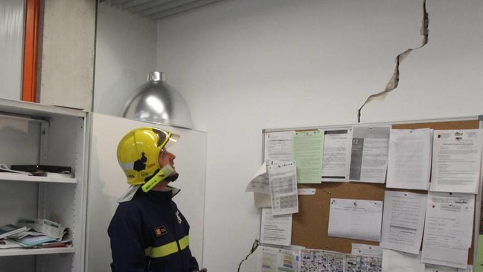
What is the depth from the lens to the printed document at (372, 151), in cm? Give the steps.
Edge pixels: (371, 125), (367, 182)
True span parallel to the image plane ≈ 30.6 cm
Span in pixels = √((371 - 367)² + (182 - 125)²) = 57 px
Focal length ≈ 430 px
Distance = focal length × true span / span in pixels = 430 × 30.6 / 57 = 230.8 cm
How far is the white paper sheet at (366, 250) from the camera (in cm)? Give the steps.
Edge pixels: (351, 248), (382, 252)
True span parallel to the image plane ≈ 16.5 cm
Span in pixels = √((382 - 351)² + (252 - 248)²) = 31 px
Distance = focal length × true span / span in pixels = 430 × 16.5 / 31 = 228.9 cm
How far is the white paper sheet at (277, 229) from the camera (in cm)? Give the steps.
Edge pixels: (270, 208), (270, 244)
True span parallel to the image plane ≈ 21.6 cm
Span in pixels = 244 - 208 = 36 px
Distance = focal length × true span / span in pixels = 430 × 21.6 / 36 = 258.0 cm
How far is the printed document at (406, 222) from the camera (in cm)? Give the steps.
Edge pixels: (406, 191), (399, 251)
True span parallel to the image plane ≈ 30.3 cm
Span in pixels = √((406 - 399)² + (251 - 191)²) = 60 px
Distance = focal length × true span / span in pixels = 430 × 30.3 / 60 = 217.2 cm
